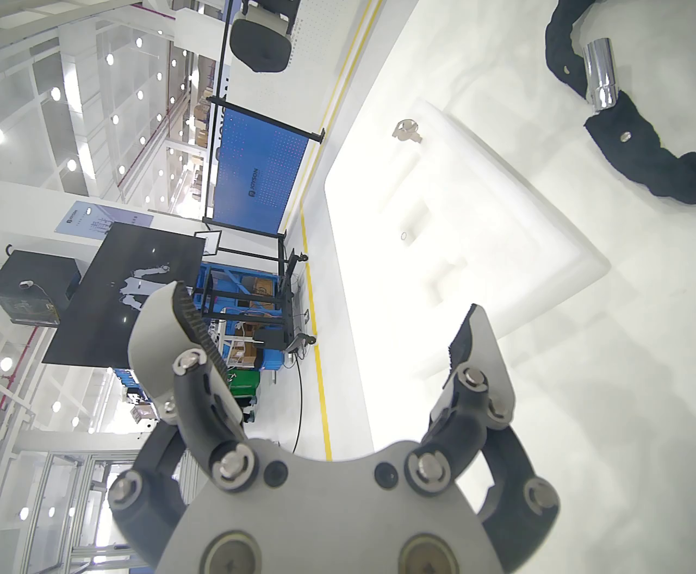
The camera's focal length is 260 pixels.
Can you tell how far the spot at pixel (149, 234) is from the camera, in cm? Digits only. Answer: 246.7
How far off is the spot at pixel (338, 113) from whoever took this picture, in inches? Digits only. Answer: 100.6
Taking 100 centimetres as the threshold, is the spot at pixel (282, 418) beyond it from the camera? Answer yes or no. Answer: Yes
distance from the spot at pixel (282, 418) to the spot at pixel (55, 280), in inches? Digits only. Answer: 105.8
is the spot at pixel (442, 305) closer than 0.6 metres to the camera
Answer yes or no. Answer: Yes
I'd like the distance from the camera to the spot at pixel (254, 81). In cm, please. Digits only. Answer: 243.4
